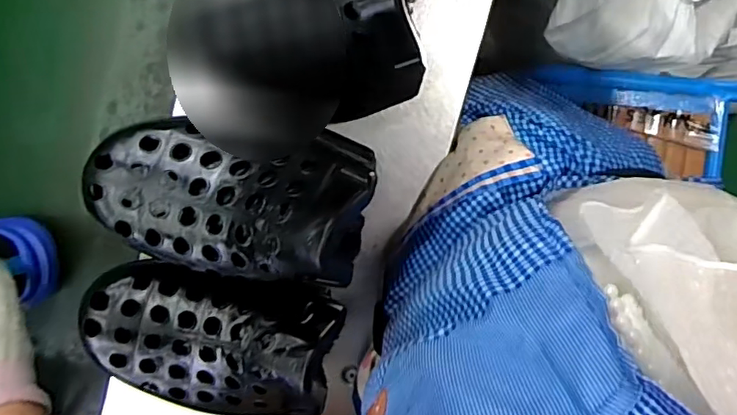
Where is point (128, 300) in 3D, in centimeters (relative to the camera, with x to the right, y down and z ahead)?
(-13.4, 5.1, 32.3)

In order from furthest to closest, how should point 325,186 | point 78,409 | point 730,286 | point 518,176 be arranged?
1. point 78,409
2. point 518,176
3. point 325,186
4. point 730,286

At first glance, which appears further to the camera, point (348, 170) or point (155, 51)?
point (155, 51)

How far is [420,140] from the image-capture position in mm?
471

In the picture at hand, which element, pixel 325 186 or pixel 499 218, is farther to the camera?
pixel 499 218

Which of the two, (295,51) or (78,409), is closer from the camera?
(295,51)

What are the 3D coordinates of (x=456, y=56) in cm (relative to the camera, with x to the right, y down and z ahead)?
(7.5, -12.9, 46.1)

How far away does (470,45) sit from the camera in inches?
18.06

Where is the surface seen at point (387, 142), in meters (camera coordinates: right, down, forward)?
(0.016, -0.056, 0.473)

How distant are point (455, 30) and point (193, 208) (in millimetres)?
279

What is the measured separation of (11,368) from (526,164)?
1.244 ft

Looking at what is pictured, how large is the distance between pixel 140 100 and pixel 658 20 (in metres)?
0.510

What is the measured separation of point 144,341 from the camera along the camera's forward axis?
0.324 meters

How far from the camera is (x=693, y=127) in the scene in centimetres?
60.1

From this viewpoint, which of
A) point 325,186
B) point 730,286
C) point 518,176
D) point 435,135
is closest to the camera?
point 730,286

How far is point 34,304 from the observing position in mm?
500

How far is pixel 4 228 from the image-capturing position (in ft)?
1.627

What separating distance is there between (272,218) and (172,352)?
0.110 m

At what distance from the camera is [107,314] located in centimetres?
32.5

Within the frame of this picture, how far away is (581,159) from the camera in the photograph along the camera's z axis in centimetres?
41.8

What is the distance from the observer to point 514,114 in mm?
462

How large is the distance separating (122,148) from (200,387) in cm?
14.1

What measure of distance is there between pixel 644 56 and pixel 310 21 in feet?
1.162
